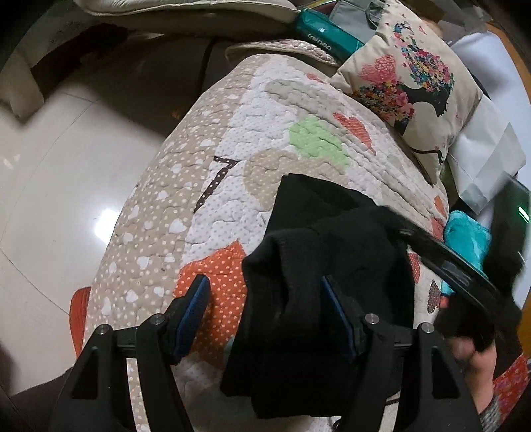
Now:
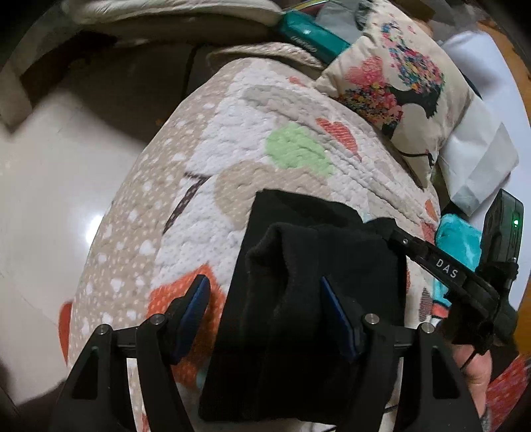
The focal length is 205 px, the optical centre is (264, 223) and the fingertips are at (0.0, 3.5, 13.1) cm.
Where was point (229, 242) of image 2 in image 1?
[258, 221]
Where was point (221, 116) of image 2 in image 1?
[245, 107]
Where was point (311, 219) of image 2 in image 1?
[332, 205]
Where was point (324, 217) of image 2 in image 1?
[344, 204]
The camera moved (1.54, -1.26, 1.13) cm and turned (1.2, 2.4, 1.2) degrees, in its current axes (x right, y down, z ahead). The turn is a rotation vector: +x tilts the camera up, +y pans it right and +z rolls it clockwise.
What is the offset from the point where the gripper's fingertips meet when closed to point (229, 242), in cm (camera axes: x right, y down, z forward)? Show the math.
In image 1: (258, 221)
Lens distortion: small
Without the rotation = (258, 221) rotated by (-1.2, -2.4, -1.2) degrees = (249, 226)
Disparity in x = 249 - 229 = 20 px
Pixels from centre = 249 - 264 = -15 px
Depth = (focal length · move right - pixels from centre · move ahead) / disparity = (205 · 1.54 - (-15) · 1.13) / 20 = (315.7 - (-16.95)) / 20 = 332.65 / 20 = 16.6 cm
Right of the camera = (x - centre x) · depth / focal length = (229 - 264) · 16.6 / 205 = -2.8 cm
Down from the camera = (y - centre y) · depth / focal length = (242 - 223) · 16.6 / 205 = 1.5 cm
From the fingertips = (right, down, depth) - fingertips = (-2.8, 1.5, 16.6) - (0.0, 3.5, 13.1) = (-2.8, -2.0, 3.5) cm
Between the fingers? no
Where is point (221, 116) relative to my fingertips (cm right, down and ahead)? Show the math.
In image 1: (245, 107)
Lens distortion: too large to triangulate
Estimated depth ≈ 20.9 cm
Right of the camera ≈ -5.0 cm
Down from the camera ≈ -12.4 cm
From the fingertips = (right, down, depth) - fingertips = (-5.0, -12.4, 20.9) - (0.0, 3.5, 13.1) = (-5.0, -15.9, 7.8) cm
Between the fingers? no
